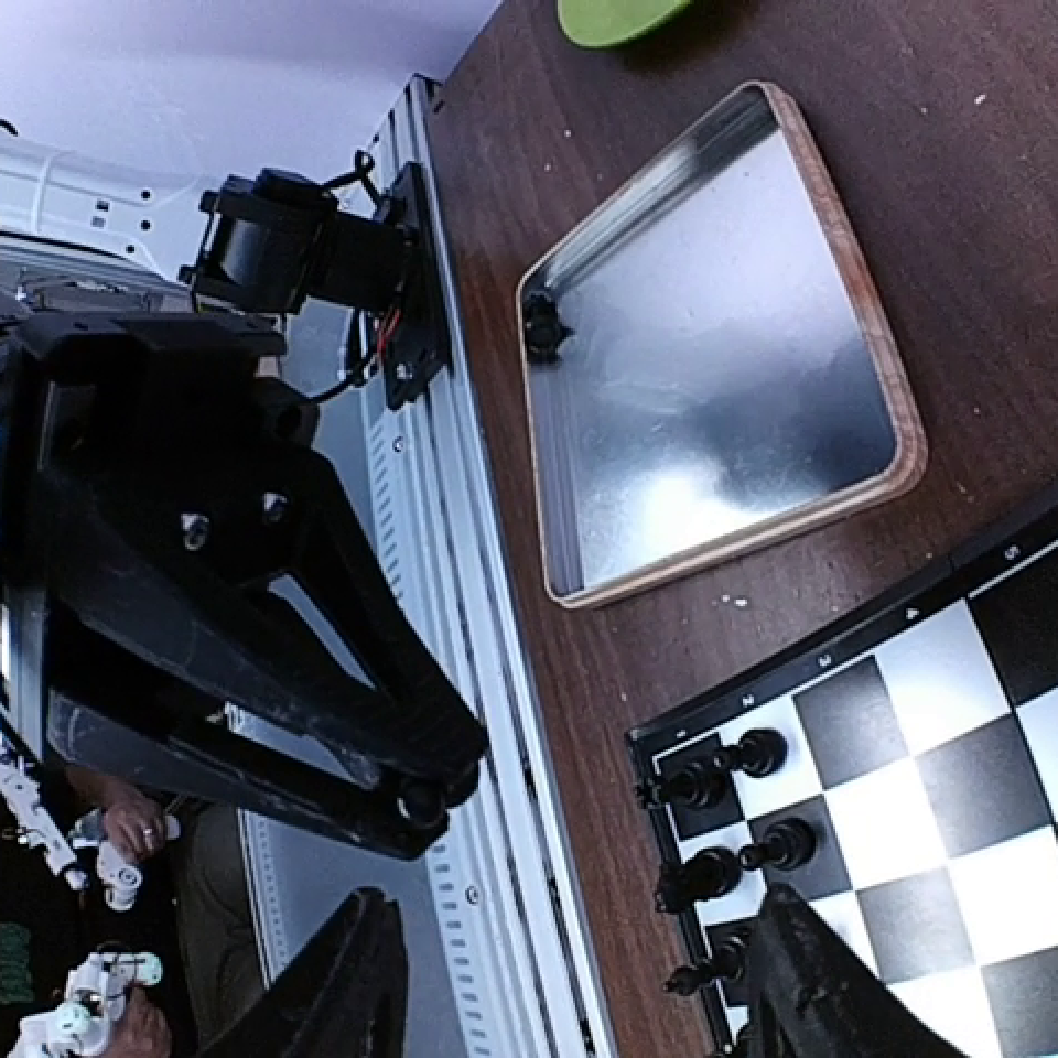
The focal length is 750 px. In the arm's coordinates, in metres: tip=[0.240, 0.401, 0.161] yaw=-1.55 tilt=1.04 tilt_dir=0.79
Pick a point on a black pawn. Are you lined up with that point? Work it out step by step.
Black pawn: at (785, 847)
Where the gripper would land, going straight down: (948, 802)
Gap right in the picture ≈ -0.049 m
Gap up in the picture ≈ -0.013 m
Picture right, in the arm's axes = (cos(yaw), sin(yaw)) = (cos(-1.55), sin(-1.55)) = (0.021, -1.000)
Picture up, in the arm's axes = (-sin(yaw), cos(yaw)) = (1.000, 0.021)
Move = gap right · picture right + gap up · picture up = -0.049 · (0.021, -1.000) + (-0.013) · (1.000, 0.021) = (-0.014, 0.049) m
Target = tip + move = (0.240, 0.401) + (-0.014, 0.049) = (0.226, 0.450) m
Distance to move = √((-0.014)² + 0.049²) = 0.051 m
Lined up (within 0.02 m)? 0.051 ≥ 0.02, so no
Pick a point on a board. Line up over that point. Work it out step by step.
Board: at (1017, 770)
Where the gripper would land, going straight down: (948, 802)
Gap right in the picture ≈ 0.021 m
Gap up in the picture ≈ 0.008 m
Picture right, in the arm's axes = (cos(yaw), sin(yaw)) = (cos(-1.55), sin(-1.55)) = (0.021, -1.000)
Picture up, in the arm's axes = (-sin(yaw), cos(yaw)) = (1.000, 0.021)
Move = gap right · picture right + gap up · picture up = 0.021 · (0.021, -1.000) + 0.008 · (1.000, 0.021) = (0.008, -0.021) m
Target = tip + move = (0.240, 0.401) + (0.008, -0.021) = (0.248, 0.380) m
Distance to move = √(0.008² + (-0.021)²) = 0.022 m
Lined up before moving (within 0.02 m)? 0.022 ≥ 0.02, so no
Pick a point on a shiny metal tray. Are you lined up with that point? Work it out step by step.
Shiny metal tray: at (721, 406)
Where the gripper would land, going straight down: (948, 802)
Gap right in the picture ≈ -0.076 m
Gap up in the picture ≈ 0.139 m
Picture right, in the arm's axes = (cos(yaw), sin(yaw)) = (cos(-1.55), sin(-1.55)) = (0.021, -1.000)
Picture up, in the arm's axes = (-sin(yaw), cos(yaw)) = (1.000, 0.021)
Move = gap right · picture right + gap up · picture up = -0.076 · (0.021, -1.000) + 0.139 · (1.000, 0.021) = (0.137, 0.079) m
Target = tip + move = (0.240, 0.401) + (0.137, 0.079) = (0.377, 0.480) m
Distance to move = √(0.137² + 0.079²) = 0.158 m
Lined up (within 0.02 m)? 0.158 ≥ 0.02, so no
